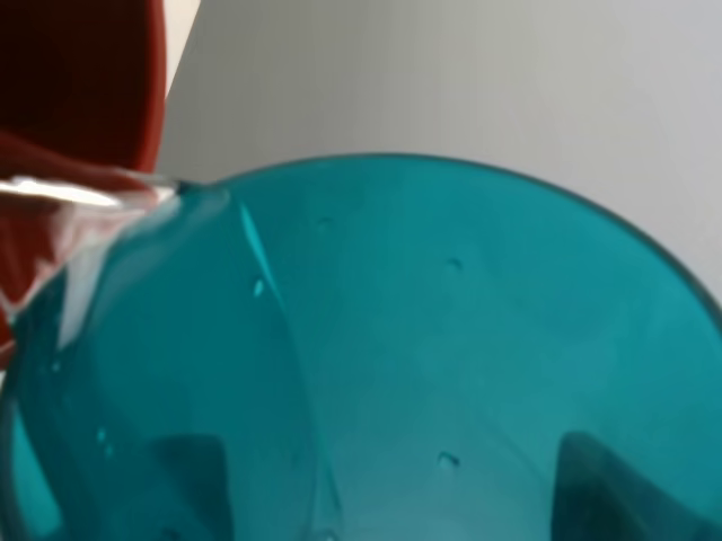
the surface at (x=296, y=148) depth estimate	15.0 inches
